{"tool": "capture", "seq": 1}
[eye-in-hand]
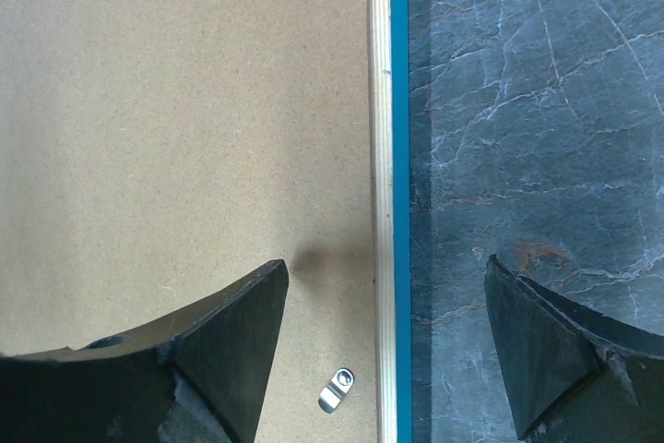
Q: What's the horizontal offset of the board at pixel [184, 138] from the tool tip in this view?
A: 9.3 cm left
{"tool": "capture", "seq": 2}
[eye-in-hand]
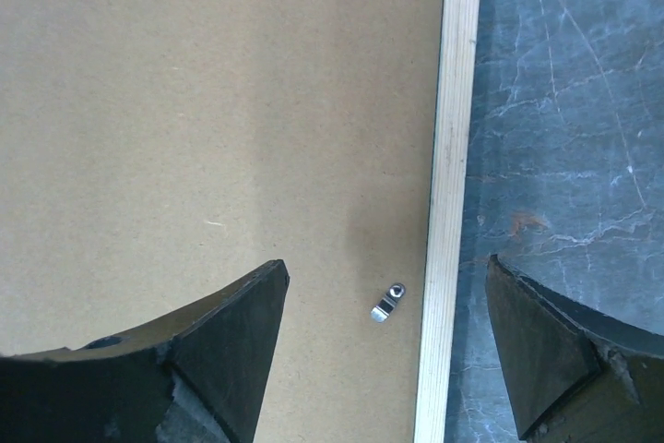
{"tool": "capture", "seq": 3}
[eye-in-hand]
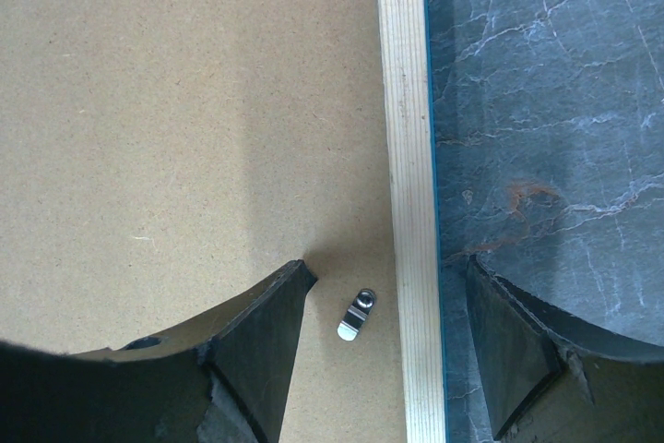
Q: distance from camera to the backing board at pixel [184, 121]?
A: about 15.1 cm
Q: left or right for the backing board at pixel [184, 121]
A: left
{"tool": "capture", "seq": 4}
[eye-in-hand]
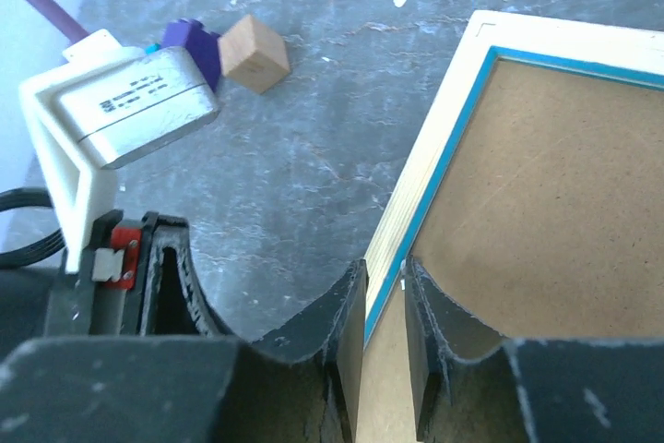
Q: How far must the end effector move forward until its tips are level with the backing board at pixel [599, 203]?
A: about 1.8 cm
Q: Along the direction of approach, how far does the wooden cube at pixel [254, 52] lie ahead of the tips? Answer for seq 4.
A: about 14.7 cm
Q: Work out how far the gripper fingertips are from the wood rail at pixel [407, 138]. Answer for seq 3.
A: about 4.9 cm
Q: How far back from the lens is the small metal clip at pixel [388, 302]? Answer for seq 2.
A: about 19.7 cm
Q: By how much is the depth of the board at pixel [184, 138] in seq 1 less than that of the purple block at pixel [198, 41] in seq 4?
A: 9.8 cm
